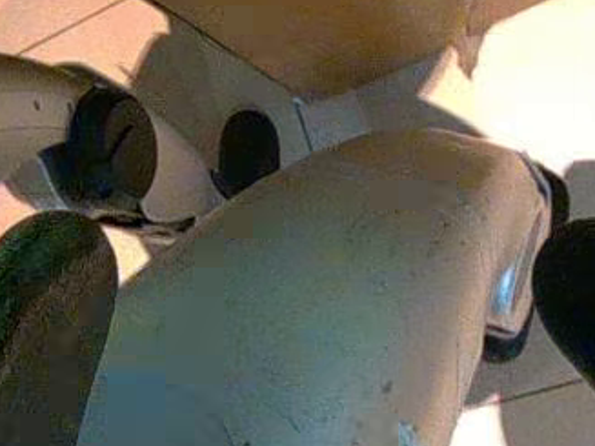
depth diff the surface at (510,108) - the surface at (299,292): 48 cm
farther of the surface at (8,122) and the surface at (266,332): the surface at (8,122)
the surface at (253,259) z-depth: 16 cm
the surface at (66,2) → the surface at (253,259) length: 71 cm
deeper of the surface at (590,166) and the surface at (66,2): the surface at (66,2)
